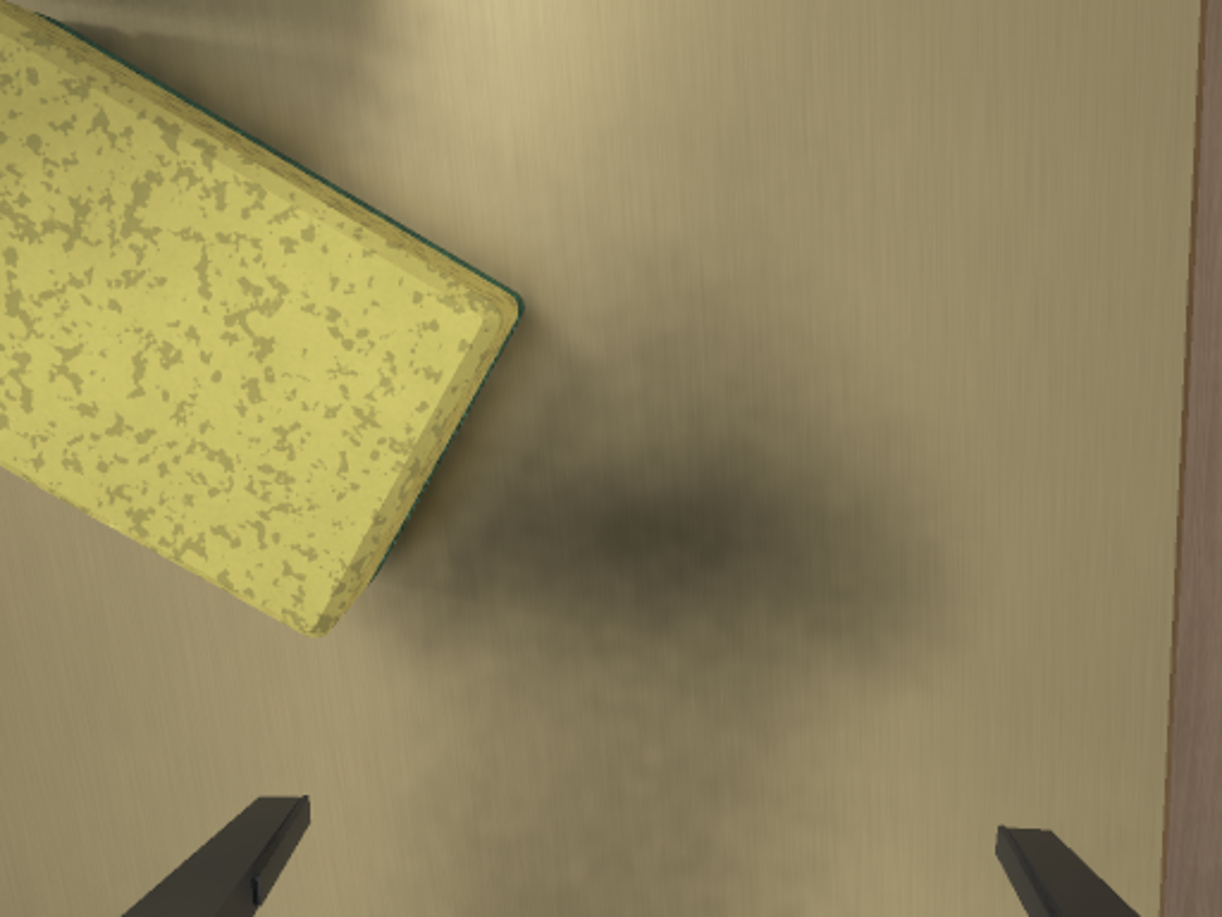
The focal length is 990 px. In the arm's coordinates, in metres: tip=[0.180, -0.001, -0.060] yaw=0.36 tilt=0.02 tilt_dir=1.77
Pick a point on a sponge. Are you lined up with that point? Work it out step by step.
Sponge: pixel (218, 333)
Where the gripper would land: (650, 713)
Gap right in the image ≈ -0.059 m
Gap up in the image ≈ 0.066 m
Image right, in the arm's axes = (cos(yaw), sin(yaw)) = (cos(0.36), sin(0.36)) = (0.936, 0.352)
Image up, in the arm's axes = (-sin(yaw), cos(yaw)) = (-0.352, 0.936)
Move = gap right × image right + gap up × image up = -0.059 × (0.936, 0.352) + 0.066 × (-0.352, 0.936) = (-0.078, 0.041) m
New position = tip + move = (0.180, -0.001) + (-0.078, 0.041) = (0.102, 0.040) m
Distance to move = √((-0.078)² + 0.041²) = 0.088 m
Lined up (within 0.02 m)? 0.088 ≥ 0.02, so no
